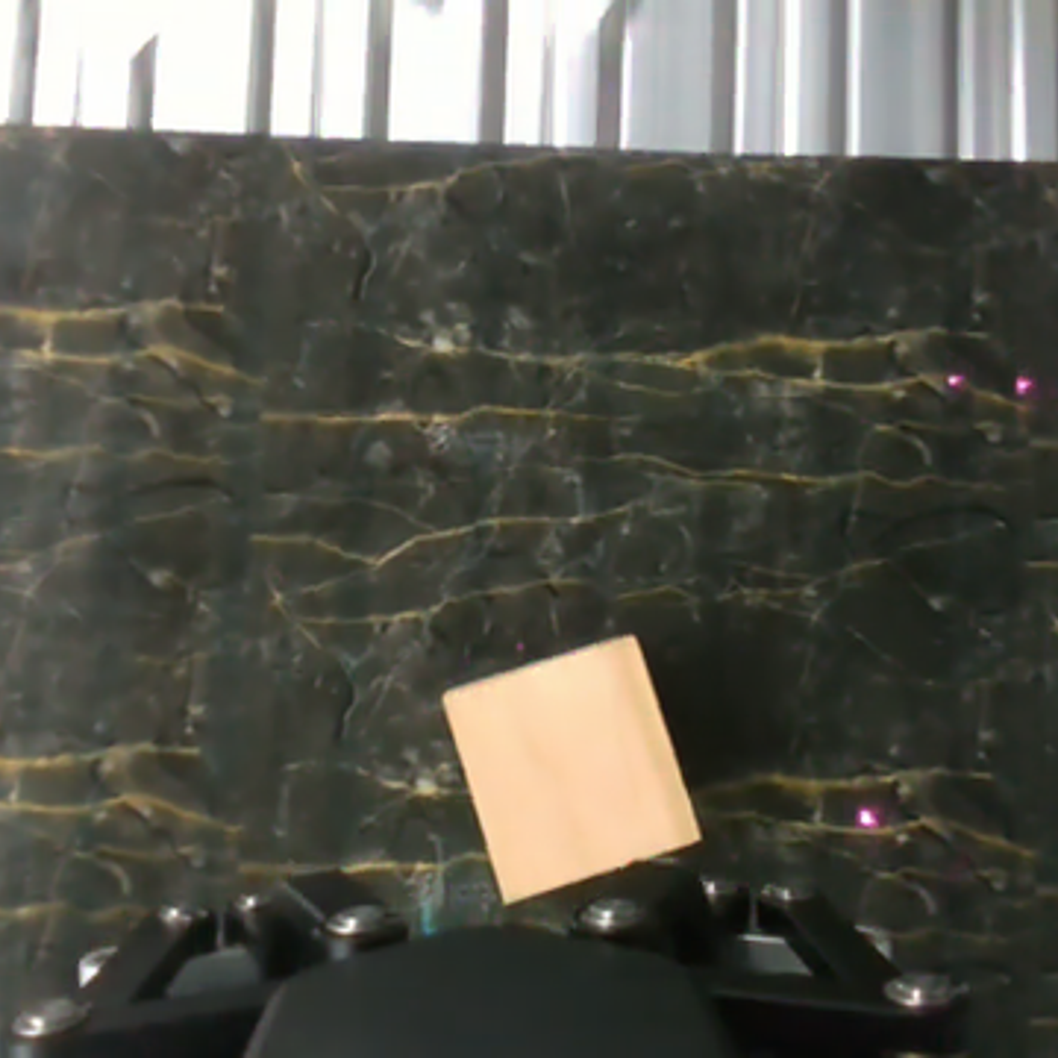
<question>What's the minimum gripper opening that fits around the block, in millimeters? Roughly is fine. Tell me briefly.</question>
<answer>Roughly 58 mm.</answer>
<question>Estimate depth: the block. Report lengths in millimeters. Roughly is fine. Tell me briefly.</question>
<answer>Approximately 379 mm.</answer>
